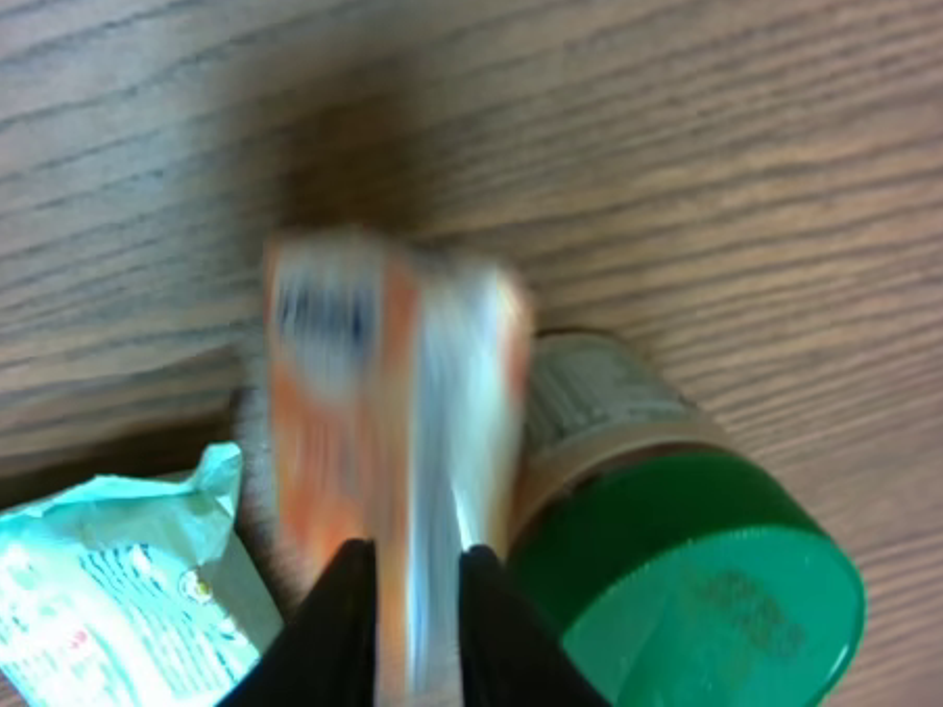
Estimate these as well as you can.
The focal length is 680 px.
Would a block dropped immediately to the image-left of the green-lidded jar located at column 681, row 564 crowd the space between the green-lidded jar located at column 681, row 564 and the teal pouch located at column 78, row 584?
yes
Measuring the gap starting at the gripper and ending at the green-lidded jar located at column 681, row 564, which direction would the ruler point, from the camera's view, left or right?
right
